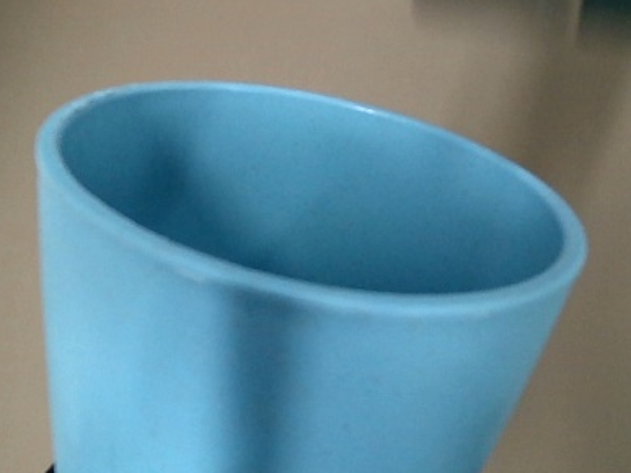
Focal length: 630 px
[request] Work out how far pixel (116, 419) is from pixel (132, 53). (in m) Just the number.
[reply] 0.40
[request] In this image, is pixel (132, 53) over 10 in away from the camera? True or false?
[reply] True.
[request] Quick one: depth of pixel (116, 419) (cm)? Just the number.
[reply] 9
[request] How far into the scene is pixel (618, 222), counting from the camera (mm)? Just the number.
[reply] 414
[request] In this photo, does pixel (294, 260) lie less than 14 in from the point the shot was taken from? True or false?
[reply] True.
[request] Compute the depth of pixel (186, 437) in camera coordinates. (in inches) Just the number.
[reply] 4
